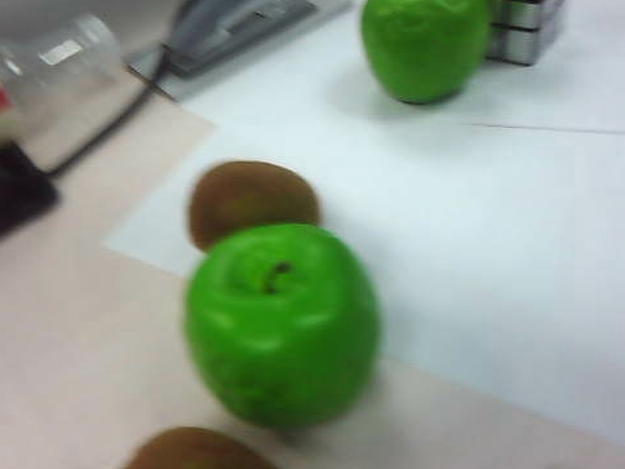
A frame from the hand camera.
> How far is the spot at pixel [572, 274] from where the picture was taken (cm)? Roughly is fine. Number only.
28
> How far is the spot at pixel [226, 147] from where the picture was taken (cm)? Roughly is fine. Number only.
40
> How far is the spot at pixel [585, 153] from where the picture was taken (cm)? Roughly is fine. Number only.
34
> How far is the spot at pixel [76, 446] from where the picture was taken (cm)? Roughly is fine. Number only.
26
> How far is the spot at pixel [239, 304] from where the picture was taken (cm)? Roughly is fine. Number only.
21
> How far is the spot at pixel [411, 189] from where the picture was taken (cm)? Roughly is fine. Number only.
34
